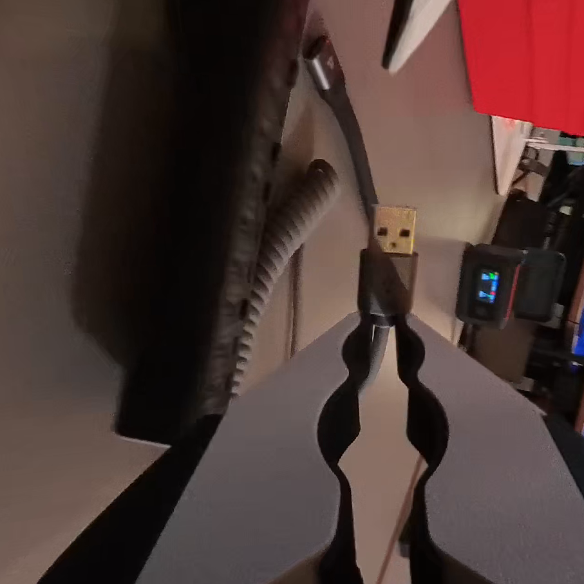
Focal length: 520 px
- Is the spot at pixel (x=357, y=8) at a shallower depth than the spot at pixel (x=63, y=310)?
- no
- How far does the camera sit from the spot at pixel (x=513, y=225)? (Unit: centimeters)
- 68.4cm
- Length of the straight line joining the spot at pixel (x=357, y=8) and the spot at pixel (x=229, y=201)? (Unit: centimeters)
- 15.7cm
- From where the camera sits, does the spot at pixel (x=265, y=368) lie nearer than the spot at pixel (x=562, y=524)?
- no
